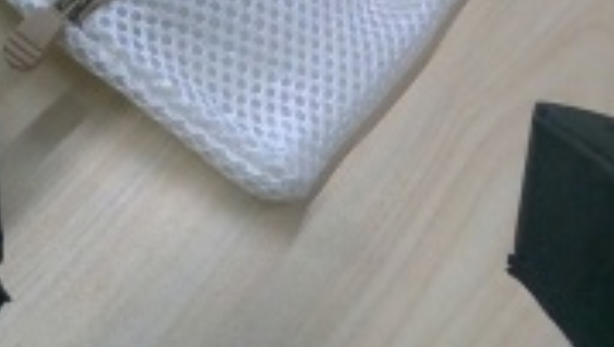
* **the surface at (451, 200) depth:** 19.9 centimetres
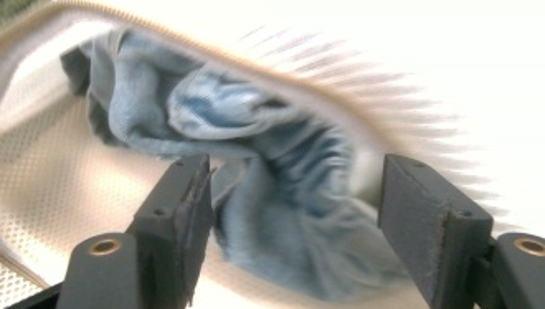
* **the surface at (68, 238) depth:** 21.0 centimetres
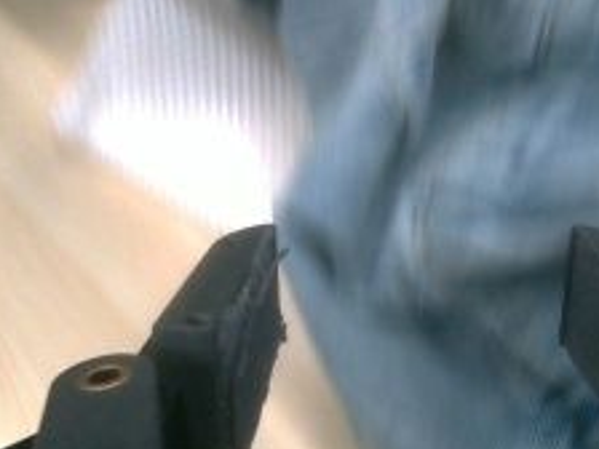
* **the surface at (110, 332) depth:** 19.8 centimetres
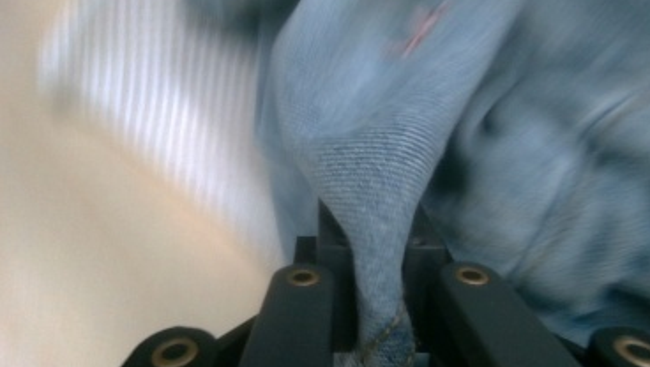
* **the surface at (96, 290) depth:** 12.8 centimetres
